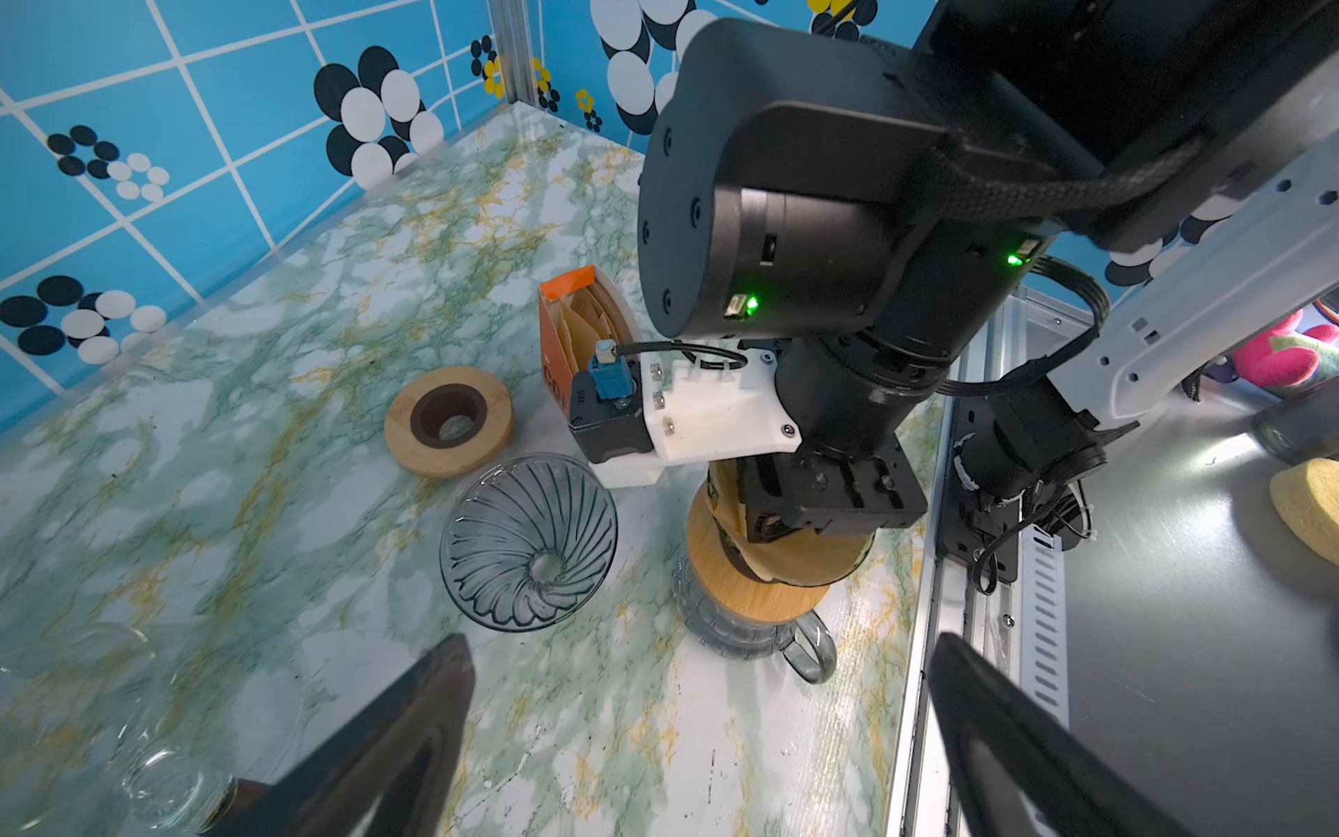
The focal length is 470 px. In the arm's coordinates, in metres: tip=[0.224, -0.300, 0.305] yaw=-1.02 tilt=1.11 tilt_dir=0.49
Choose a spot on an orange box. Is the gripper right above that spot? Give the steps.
Orange box: pixel (583, 306)
Going straight down, the gripper lands at: (640, 730)
Offset right in the image ≈ -0.070 m
Offset up in the image ≈ 0.279 m
Image right, in the arm's axes = (cos(yaw), sin(yaw)) = (cos(-1.02), sin(-1.02)) = (0.523, -0.852)
Image up, in the arm's axes = (-sin(yaw), cos(yaw)) = (0.852, 0.523)
Move = offset right × image right + offset up × image up = -0.070 × (0.523, -0.852) + 0.279 × (0.852, 0.523) = (0.201, 0.206) m
New position = tip + move = (0.224, -0.300) + (0.201, 0.206) = (0.425, -0.094) m
Distance to move = √(0.201² + 0.206²) = 0.288 m
Lined up (within 0.02 m)? 0.288 ≥ 0.02, so no
